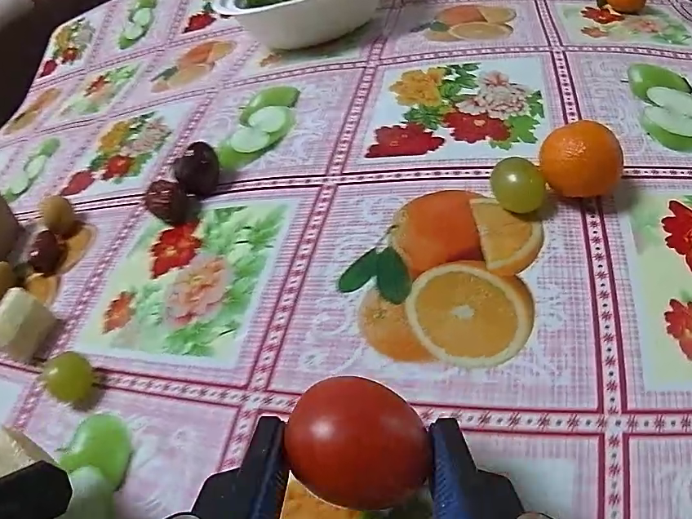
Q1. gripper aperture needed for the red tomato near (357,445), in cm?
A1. 3.4 cm

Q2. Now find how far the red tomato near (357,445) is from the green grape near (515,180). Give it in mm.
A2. 136 mm

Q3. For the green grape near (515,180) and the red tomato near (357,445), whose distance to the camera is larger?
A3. the green grape

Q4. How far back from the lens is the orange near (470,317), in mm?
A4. 178 mm

